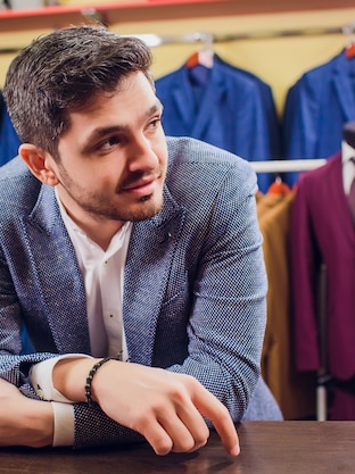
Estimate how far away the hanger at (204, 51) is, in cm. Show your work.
Edge pixels: (207, 32), (207, 68)
True size ≈ 16.5 cm
Size in pixels = 68 - 32 = 36 px
Focal length ≈ 590 px
Distance from the camera = focal length * true size / size in pixels = 590 * 16.5 / 36 = 270.4 cm
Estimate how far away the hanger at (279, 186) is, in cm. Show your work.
Edge pixels: (267, 189), (291, 189)
True size ≈ 9.6 cm
Size in pixels = 291 - 267 = 24 px
Distance from the camera = focal length * true size / size in pixels = 590 * 9.6 / 24 = 236.0 cm
